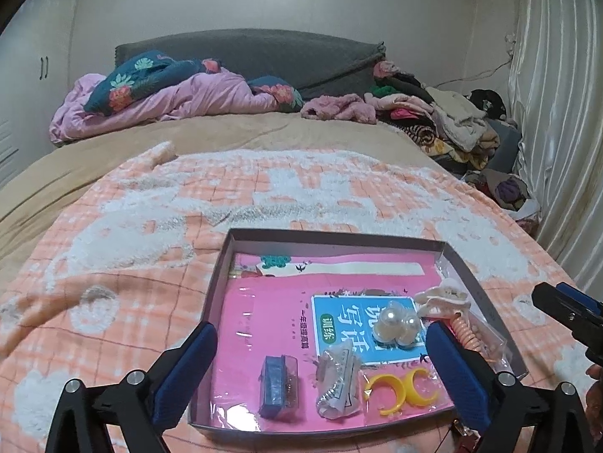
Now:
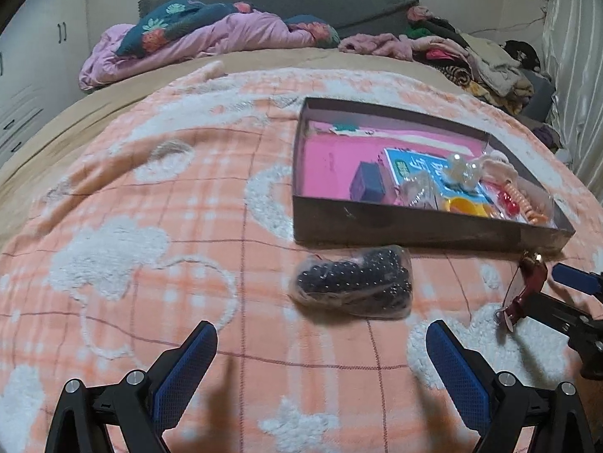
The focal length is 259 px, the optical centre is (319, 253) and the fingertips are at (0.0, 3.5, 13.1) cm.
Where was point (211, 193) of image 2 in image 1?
[132, 367]
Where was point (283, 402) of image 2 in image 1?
out of view
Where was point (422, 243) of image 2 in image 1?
[329, 441]
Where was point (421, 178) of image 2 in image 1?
[340, 358]
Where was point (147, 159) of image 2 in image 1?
[79, 301]
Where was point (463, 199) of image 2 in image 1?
[388, 376]
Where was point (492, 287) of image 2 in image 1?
out of view
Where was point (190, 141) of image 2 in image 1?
[114, 288]
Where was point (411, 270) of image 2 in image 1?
out of view
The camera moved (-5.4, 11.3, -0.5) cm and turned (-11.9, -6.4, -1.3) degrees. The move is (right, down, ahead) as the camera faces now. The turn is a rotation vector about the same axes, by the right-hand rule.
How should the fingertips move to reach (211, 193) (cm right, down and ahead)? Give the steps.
In image 1: (132, 367)
Lens distortion: too large to triangulate
Depth by eye ≈ 21.1 cm
Right of the camera ≈ -9.6 cm
Down from the camera ≈ -5.3 cm
Offset = (right, down, depth) - fingertips = (-9.6, -5.3, 21.1) - (0.0, 3.5, 13.1) = (-9.6, -8.8, 8.0) cm
Between the fingers? no
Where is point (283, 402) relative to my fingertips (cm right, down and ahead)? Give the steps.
In image 1: out of view, so can't triangulate
Depth by eye ≈ 11.7 cm
Right of the camera ≈ -1.9 cm
Down from the camera ≈ 7.7 cm
Offset = (right, down, depth) - fingertips = (-1.9, 7.7, 11.7) - (0.0, 3.5, 13.1) = (-1.9, 4.2, -1.4) cm
Between the fingers? no
